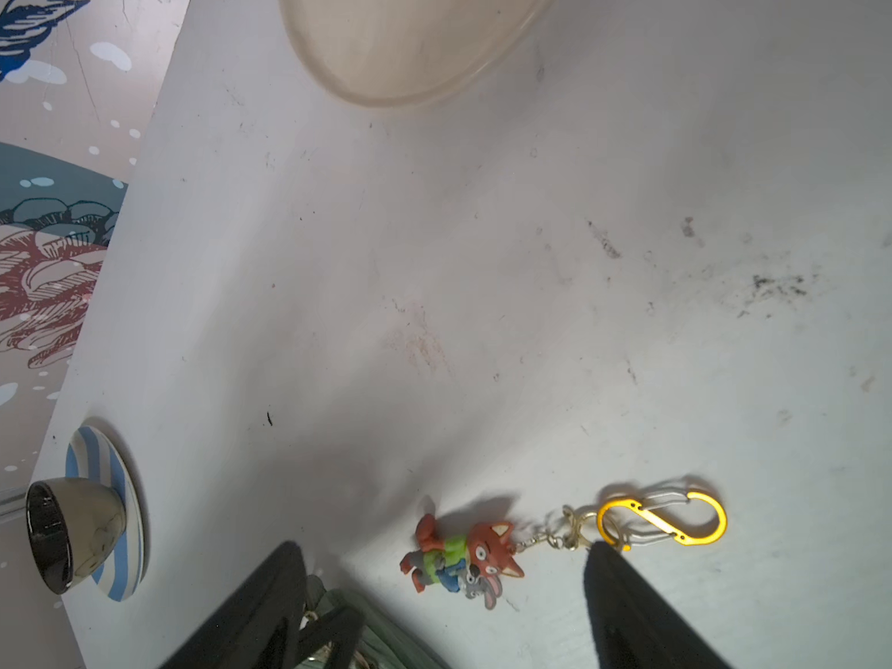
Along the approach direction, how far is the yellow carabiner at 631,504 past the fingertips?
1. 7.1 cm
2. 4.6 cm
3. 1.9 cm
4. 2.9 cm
1
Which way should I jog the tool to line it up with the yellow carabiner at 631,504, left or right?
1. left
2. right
2
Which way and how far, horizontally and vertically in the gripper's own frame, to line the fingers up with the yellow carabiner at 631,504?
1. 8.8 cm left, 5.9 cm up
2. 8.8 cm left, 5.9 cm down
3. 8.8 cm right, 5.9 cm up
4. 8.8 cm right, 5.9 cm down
4
